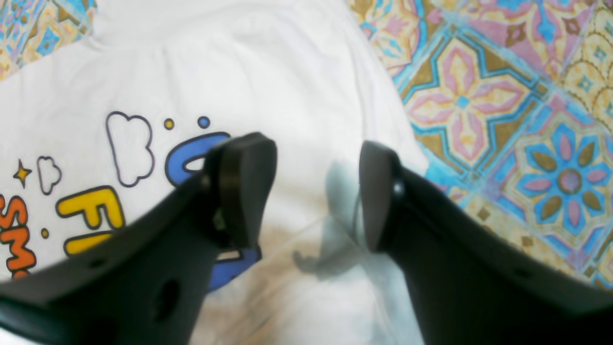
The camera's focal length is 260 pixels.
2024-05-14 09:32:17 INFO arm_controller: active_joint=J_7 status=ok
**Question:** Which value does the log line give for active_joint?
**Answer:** J_7

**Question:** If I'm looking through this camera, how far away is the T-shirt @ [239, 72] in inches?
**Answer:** About 8.7 in.

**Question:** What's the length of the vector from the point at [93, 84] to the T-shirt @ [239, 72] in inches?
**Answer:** About 5.6 in.

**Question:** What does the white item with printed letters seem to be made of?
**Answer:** Soft fabric

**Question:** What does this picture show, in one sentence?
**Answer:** Two dark gripper fingers are over a white cloth with colorful cartoon-style lettering, which lies on a surface with a colorful floral tile pattern.

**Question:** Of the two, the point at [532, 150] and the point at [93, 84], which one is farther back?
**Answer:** The point at [93, 84].

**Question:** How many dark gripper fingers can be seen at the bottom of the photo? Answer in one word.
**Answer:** Two

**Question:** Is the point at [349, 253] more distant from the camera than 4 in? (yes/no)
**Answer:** Yes.

